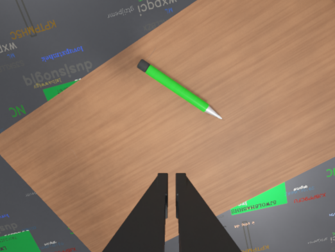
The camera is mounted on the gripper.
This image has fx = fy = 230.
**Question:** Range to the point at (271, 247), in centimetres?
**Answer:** 30.3 cm

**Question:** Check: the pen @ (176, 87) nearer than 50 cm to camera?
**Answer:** Yes

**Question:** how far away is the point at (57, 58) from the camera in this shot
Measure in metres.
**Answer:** 0.230 m

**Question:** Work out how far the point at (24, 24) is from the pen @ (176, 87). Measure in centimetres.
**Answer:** 15.3 cm

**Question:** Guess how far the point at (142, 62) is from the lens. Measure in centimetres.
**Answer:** 22.0 cm

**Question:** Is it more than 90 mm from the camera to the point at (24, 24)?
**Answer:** Yes

